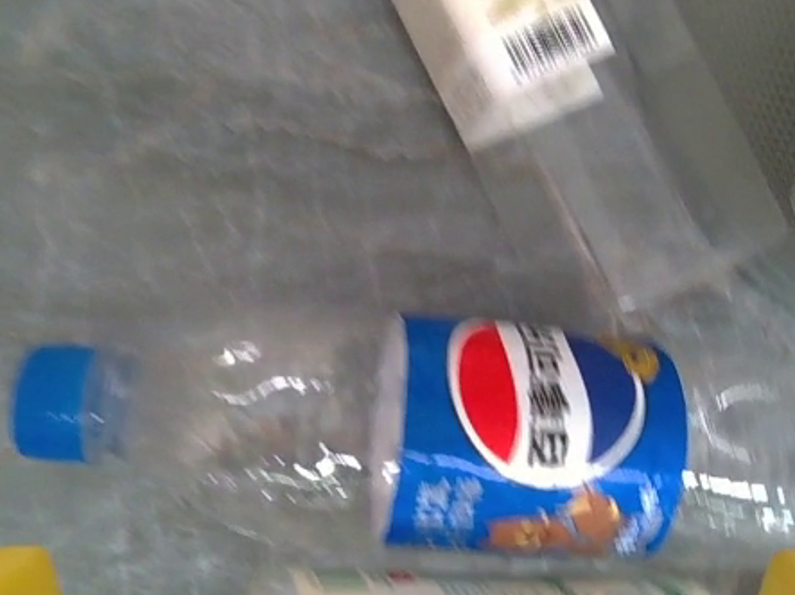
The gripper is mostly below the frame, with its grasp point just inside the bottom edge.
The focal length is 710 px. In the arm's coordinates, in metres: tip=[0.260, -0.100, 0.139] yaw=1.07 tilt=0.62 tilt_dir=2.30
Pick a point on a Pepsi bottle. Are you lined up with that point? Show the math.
Pepsi bottle: pixel (533, 454)
Going straight down, the gripper lands at: (317, 488)
Gap right in the picture ≈ 0.050 m
Gap up in the picture ≈ 0.011 m
Picture right, in the arm's axes = (cos(yaw), sin(yaw)) = (cos(1.07), sin(1.07)) = (0.480, 0.877)
Picture up, in the arm's axes = (-sin(yaw), cos(yaw)) = (-0.877, 0.480)
Move = gap right × picture right + gap up × picture up = 0.050 × (0.480, 0.877) + 0.011 × (-0.877, 0.480) = (0.014, 0.049) m
Target = tip + move = (0.260, -0.100) + (0.014, 0.049) = (0.274, -0.051) m
Distance to move = √(0.014² + 0.049²) = 0.051 m
Lined up (within 0.02 m)? 0.051 ≥ 0.02, so no
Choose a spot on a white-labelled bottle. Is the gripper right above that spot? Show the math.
White-labelled bottle: pixel (553, 51)
Going straight down, the gripper lands at: (317, 488)
Gap right in the picture ≈ 0.062 m
Gap up in the picture ≈ 0.123 m
Picture right, in the arm's axes = (cos(yaw), sin(yaw)) = (cos(1.07), sin(1.07)) = (0.480, 0.877)
Picture up, in the arm's axes = (-sin(yaw), cos(yaw)) = (-0.877, 0.480)
Move = gap right × picture right + gap up × picture up = 0.062 × (0.480, 0.877) + 0.123 × (-0.877, 0.480) = (-0.078, 0.113) m
Target = tip + move = (0.260, -0.100) + (-0.078, 0.113) = (0.182, 0.013) m
Distance to move = √((-0.078)² + 0.113²) = 0.137 m
Lined up (within 0.02 m)? 0.137 ≥ 0.02, so no
